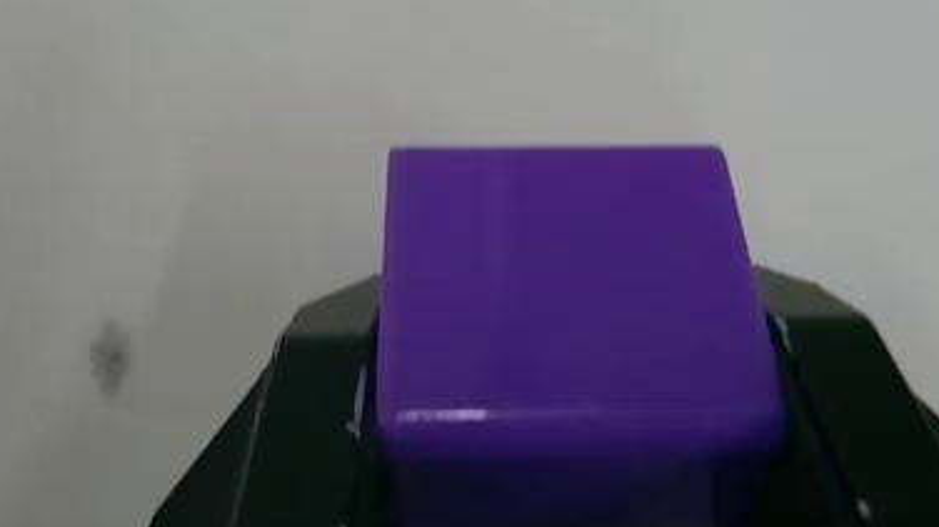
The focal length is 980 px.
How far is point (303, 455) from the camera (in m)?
0.061
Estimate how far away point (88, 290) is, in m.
0.109
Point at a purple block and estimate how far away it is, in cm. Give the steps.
Location: (580, 395)
Opposite edges: (380, 367), (772, 363)
Span in pixels = √((772 - 380)² + (367 - 363)²) = 392 px
Real span ≈ 2.8 cm
Distance = focal length · real span / span in pixels = 980 · 2.8 / 392 = 7.0 cm
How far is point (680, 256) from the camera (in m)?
0.074
